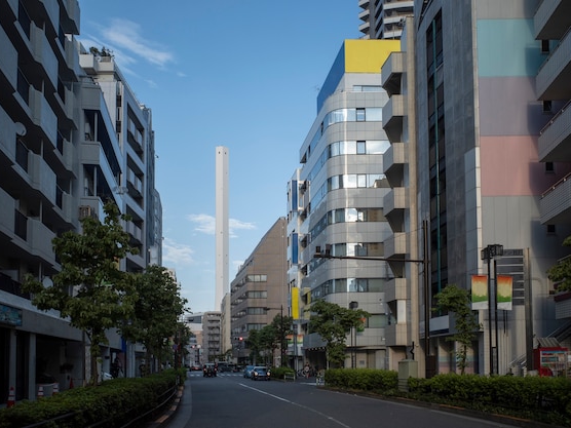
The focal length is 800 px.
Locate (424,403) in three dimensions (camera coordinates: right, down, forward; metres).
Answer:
(5.55, 7.58, 31.79)

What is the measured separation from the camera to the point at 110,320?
22.2m

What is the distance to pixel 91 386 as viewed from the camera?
66.1ft

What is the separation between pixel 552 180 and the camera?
44.2 meters

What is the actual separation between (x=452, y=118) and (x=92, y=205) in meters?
23.4

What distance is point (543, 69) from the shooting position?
1554 inches

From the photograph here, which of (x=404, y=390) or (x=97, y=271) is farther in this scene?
(x=404, y=390)

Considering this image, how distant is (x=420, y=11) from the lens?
5882 cm

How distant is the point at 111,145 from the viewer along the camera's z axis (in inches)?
2432

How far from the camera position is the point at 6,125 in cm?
3094

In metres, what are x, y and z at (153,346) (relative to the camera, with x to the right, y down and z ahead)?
(-7.86, 7.89, 47.64)

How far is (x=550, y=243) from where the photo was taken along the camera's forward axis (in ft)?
144

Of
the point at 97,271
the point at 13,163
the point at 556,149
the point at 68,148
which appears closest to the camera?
the point at 97,271

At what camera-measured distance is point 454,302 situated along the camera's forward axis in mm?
40487

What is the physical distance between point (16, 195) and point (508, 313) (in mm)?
26365

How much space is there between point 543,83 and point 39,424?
33.9m

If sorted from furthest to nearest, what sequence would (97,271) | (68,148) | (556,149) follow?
1. (68,148)
2. (556,149)
3. (97,271)

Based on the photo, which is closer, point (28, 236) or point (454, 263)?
point (28, 236)

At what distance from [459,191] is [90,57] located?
128 feet

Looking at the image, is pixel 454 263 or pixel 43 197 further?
pixel 454 263

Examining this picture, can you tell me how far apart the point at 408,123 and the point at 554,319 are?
22079 millimetres

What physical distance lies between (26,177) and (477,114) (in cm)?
2495

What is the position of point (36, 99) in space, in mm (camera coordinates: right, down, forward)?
(-11500, -5312, 36980)
